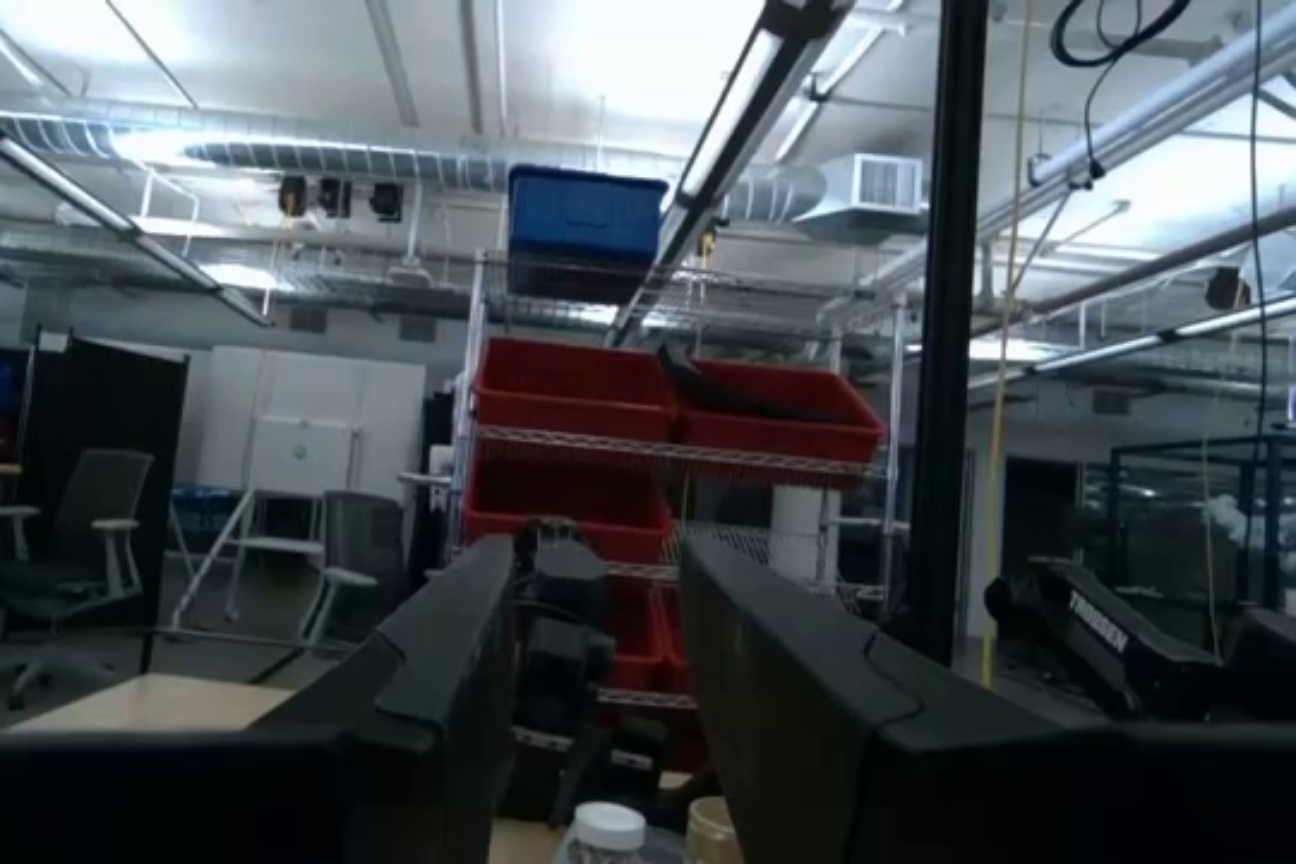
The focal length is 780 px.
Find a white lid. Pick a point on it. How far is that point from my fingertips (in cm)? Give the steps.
Where the fingertips would meet: pixel (606, 575), depth ≈ 11.0 cm
White lid: pixel (610, 826), depth ≈ 47.7 cm
Forward = object depth − fingertip depth = 47.7 − 11.0 = 36.7 cm
Right of the fingertips ≈ 3.7 cm
Down from the fingertips ≈ 22.0 cm
Total distance = √(forward² + right² + down²) = √(36.7² + 3.7² + 22.0²) = 42.9 cm
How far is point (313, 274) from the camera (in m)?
4.504
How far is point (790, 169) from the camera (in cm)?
332.3
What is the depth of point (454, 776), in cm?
6.3
